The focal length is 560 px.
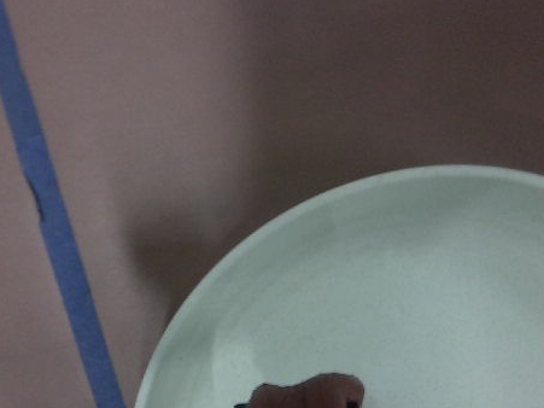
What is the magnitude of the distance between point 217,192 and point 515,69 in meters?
0.105

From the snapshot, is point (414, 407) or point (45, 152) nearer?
point (45, 152)

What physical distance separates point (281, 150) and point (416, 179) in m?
0.045

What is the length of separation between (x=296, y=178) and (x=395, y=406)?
9.1 cm

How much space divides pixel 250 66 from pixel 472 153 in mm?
79

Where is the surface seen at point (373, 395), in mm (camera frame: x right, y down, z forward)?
(36, 69, 198)

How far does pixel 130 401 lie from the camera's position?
196 millimetres

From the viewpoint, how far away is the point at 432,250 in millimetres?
187

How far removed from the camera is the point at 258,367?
0.191 metres

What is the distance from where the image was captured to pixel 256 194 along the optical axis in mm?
187

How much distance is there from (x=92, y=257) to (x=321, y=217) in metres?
0.078

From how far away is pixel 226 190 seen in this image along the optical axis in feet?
0.610

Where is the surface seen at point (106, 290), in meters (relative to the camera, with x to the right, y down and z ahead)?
(-0.057, 0.030, 0.189)

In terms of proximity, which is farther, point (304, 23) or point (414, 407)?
point (414, 407)

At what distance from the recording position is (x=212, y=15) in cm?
17.7

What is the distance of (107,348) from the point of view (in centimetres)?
19.2

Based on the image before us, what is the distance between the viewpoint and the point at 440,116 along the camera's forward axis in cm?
18.7

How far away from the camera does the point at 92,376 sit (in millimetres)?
193

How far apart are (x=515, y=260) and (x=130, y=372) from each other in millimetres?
138

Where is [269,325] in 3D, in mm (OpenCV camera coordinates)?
(-1, 41, 189)
